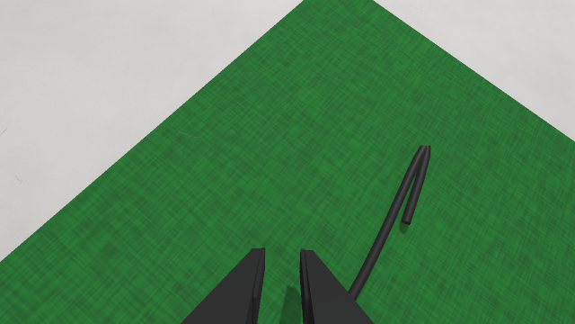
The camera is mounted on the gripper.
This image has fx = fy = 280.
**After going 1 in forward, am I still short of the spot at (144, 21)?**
yes

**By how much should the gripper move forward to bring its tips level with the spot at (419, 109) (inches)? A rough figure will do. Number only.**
3

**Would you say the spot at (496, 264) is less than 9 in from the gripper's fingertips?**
yes

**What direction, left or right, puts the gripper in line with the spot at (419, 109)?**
right

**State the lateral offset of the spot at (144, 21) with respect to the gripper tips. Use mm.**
left: 91

